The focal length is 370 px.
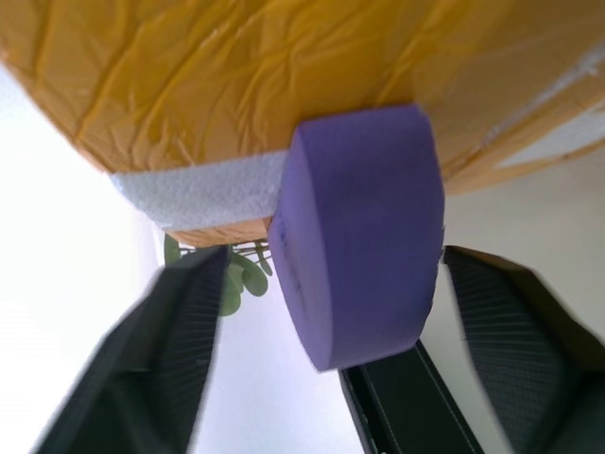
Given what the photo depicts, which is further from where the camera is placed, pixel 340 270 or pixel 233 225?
pixel 233 225

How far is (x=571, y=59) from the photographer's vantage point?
0.239 ft

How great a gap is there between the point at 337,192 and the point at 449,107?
3.3 cm

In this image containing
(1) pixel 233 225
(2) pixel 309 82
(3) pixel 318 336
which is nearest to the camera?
(2) pixel 309 82

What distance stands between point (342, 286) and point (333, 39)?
0.04 metres

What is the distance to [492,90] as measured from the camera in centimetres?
7.4

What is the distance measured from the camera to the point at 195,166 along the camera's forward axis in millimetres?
75

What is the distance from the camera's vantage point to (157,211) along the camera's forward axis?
91 mm

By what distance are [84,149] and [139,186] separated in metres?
0.01

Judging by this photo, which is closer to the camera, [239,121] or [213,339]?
[239,121]

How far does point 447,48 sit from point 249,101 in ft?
0.11

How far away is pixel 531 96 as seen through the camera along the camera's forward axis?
0.08m

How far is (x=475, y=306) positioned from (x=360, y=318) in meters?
0.03

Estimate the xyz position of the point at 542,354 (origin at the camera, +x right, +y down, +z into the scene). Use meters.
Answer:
(0.043, 0.023, 0.066)

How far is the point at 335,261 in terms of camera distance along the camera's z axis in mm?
67

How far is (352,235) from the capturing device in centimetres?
6.6

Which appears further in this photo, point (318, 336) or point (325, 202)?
point (318, 336)

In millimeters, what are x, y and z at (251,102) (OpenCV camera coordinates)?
(-8, -21, 62)

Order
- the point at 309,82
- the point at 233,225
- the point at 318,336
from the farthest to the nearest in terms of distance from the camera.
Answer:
the point at 233,225, the point at 318,336, the point at 309,82

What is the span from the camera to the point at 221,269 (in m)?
0.10

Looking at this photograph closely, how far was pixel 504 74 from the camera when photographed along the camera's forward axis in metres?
0.07

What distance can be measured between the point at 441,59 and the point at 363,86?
1.4 cm

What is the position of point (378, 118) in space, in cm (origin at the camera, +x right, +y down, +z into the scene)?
(1.3, -1.9, 6.5)
